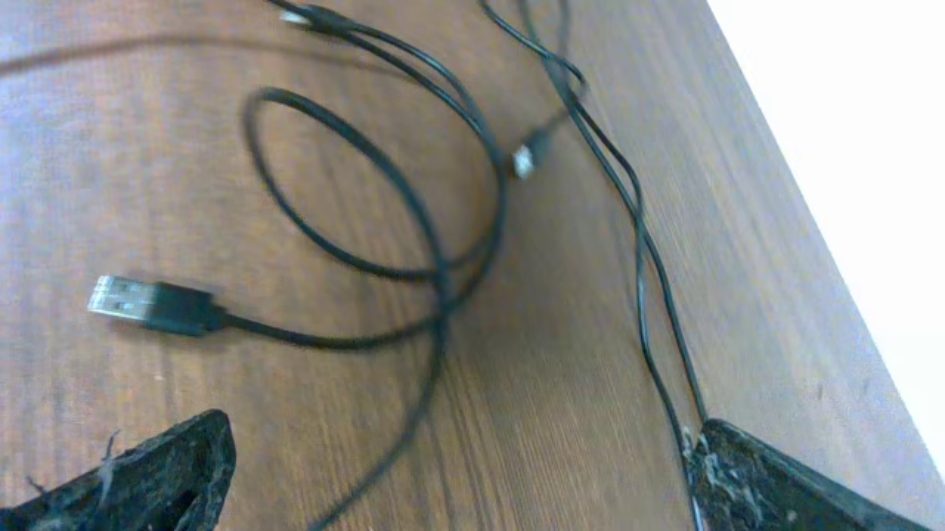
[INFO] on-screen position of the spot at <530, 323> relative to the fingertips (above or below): above
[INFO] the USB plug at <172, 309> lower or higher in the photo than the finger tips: higher
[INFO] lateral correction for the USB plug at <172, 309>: left
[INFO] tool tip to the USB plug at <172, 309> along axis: 56 mm
